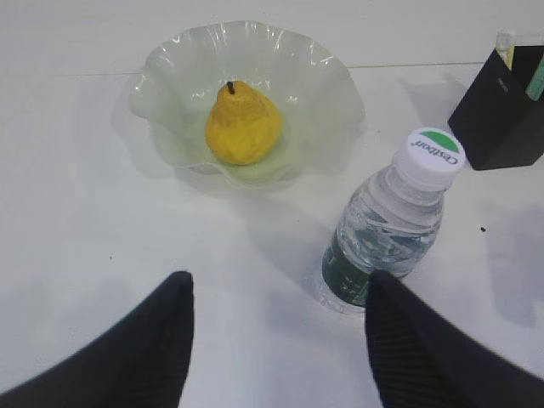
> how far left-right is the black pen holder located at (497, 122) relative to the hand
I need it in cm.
21.1cm to the right
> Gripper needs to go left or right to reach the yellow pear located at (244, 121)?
Left
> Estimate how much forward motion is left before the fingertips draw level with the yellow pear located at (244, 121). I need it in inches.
Approx. 10.3in
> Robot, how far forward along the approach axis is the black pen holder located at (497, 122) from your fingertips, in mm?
Approx. 301mm
